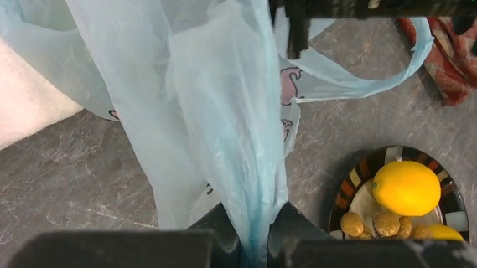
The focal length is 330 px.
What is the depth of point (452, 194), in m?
0.448
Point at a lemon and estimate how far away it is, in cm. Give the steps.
Pixel: (407, 187)
Endpoints: (372, 188), (440, 188)
Size in the image = 440 - 372 = 68 px
Real size ≈ 8.1 cm
Depth = focal length · real size / size in the image = 330 · 8.1 / 68 = 39.3 cm
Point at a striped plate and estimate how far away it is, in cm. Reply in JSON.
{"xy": [454, 218], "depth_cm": 44.7}
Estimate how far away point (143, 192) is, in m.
0.338
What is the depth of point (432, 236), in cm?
40.1
